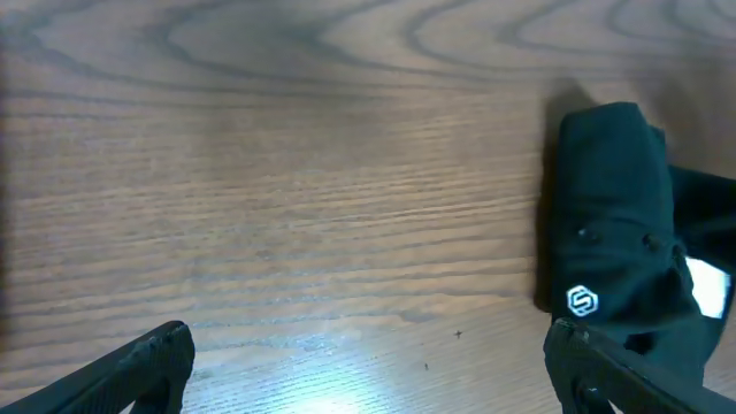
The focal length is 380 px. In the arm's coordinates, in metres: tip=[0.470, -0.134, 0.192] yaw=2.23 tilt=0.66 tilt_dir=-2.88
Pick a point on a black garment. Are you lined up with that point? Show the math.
Black garment: pixel (645, 212)
Going straight down, the gripper lands at: (293, 288)
Offset right in the picture ≈ 0.266 m
Offset up in the picture ≈ 0.061 m
Picture right, in the arm's axes = (cos(yaw), sin(yaw)) = (cos(2.23), sin(2.23)) = (-0.612, 0.790)
Picture up, in the arm's axes = (-sin(yaw), cos(yaw)) = (-0.790, -0.612)
Move = offset right × picture right + offset up × picture up = 0.266 × (-0.612, 0.790) + 0.061 × (-0.790, -0.612) = (-0.211, 0.173) m
Goal = tip + move = (0.470, -0.134) + (-0.211, 0.173) = (0.259, 0.039) m
Length of the move = √((-0.211)² + 0.173²) = 0.273 m
Lined up (within 0.02 m)? 0.273 ≥ 0.02, so no
